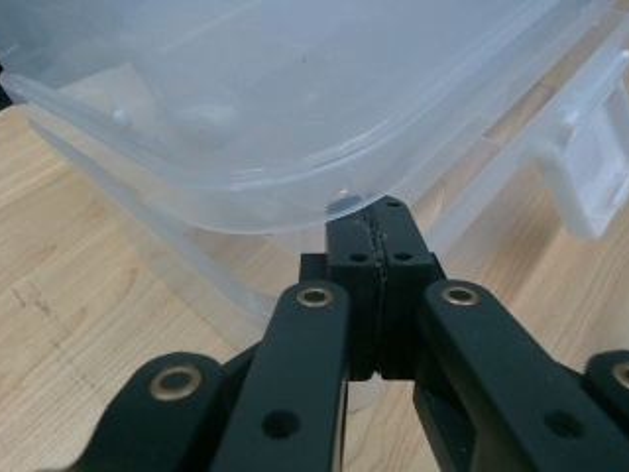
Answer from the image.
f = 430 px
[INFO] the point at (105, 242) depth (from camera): 27.1 centimetres.
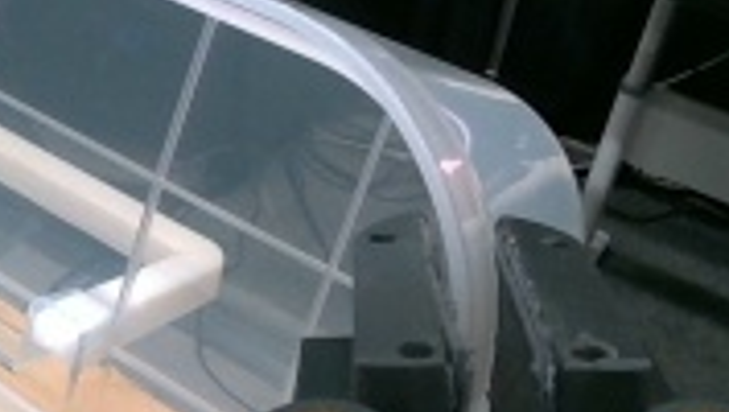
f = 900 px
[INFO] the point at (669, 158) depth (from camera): 153.8 centimetres.
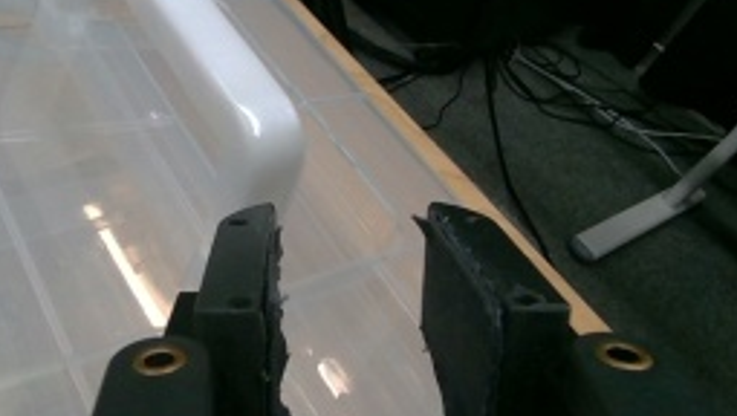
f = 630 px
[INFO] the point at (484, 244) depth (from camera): 9.3 centimetres.
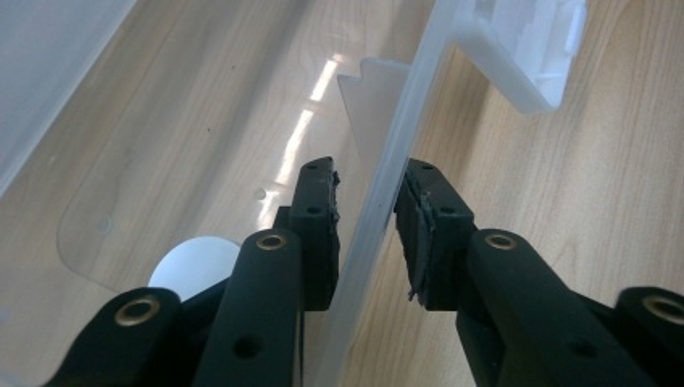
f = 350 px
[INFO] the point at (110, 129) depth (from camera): 20.8 centimetres.
